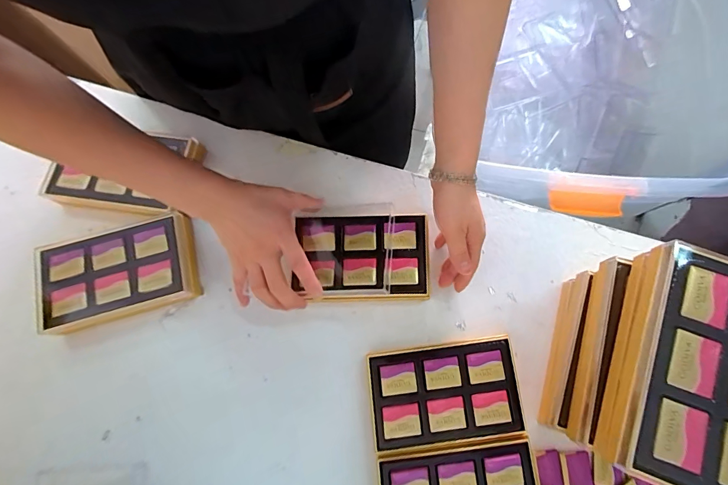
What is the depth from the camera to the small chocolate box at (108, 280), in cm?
46.6
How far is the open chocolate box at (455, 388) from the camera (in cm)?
43.5
